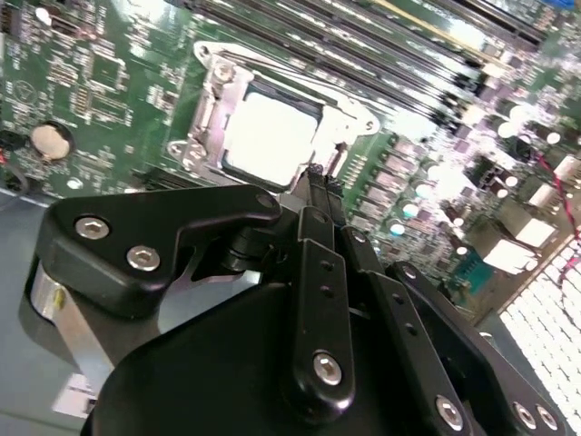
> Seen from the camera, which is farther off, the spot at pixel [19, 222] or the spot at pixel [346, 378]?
Probably the spot at pixel [19, 222].
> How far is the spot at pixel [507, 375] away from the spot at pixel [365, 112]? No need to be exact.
I'd say 14 centimeters.
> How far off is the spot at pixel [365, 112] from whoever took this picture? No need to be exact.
It's 19 centimeters away.
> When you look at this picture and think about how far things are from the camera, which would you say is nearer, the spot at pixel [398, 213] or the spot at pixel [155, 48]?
The spot at pixel [155, 48] is closer to the camera.
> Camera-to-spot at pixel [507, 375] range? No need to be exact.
I'd say 9 centimeters.
